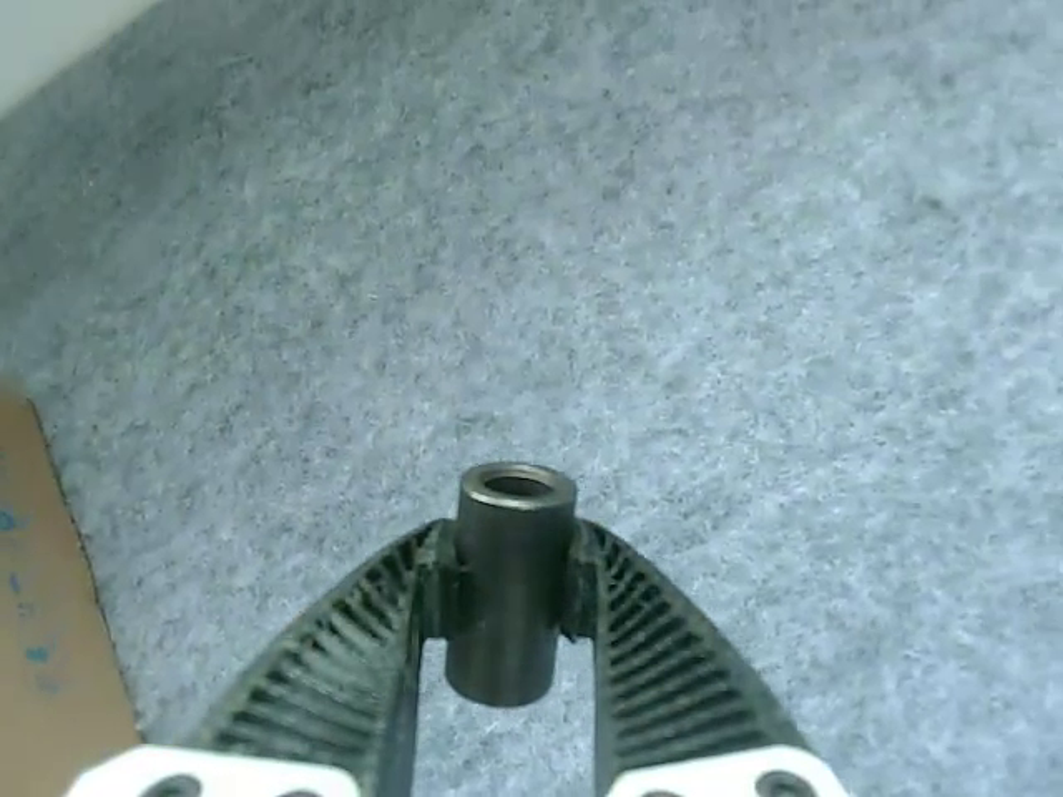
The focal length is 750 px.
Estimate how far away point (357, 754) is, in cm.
7.8
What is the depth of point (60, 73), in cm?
32.2
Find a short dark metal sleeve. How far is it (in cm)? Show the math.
Position in the image: (515, 527)
Edges: (489, 705), (524, 463)
Apparent size = √((524 - 489)² + (705 - 463)²) = 245 px
Physical size ≈ 3.9 cm
Distance from the camera = focal length · physical size / apparent size = 750 · 3.9 / 245 = 11.9 cm
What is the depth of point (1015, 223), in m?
0.189
